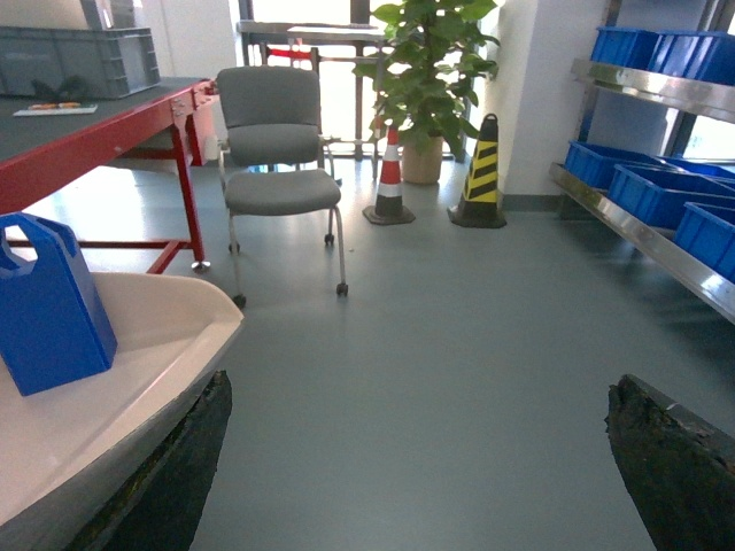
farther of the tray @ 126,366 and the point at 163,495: the tray @ 126,366
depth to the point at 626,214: 2161 mm
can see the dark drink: false
